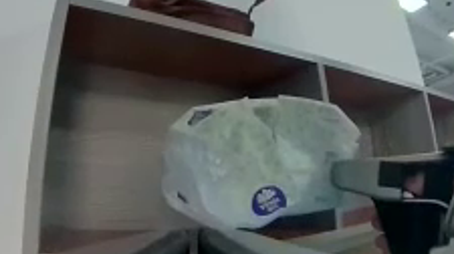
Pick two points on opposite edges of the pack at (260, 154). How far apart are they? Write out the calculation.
True size: about 10.3 cm
Edge pixels: (255, 100), (268, 224)
Size in the image = sqrt((268 - 255)^2 + (224 - 100)^2) = 125 px
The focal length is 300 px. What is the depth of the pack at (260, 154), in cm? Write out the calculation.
Distance from the camera = focal length * true size / size in the image = 300 * 10.3 / 125 = 24.7 cm
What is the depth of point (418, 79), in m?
0.81
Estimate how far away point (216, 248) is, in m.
0.09
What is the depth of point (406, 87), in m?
0.48
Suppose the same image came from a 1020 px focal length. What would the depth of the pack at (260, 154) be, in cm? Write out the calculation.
Distance from the camera = focal length * true size / size in the image = 1020 * 10.3 / 125 = 84.0 cm
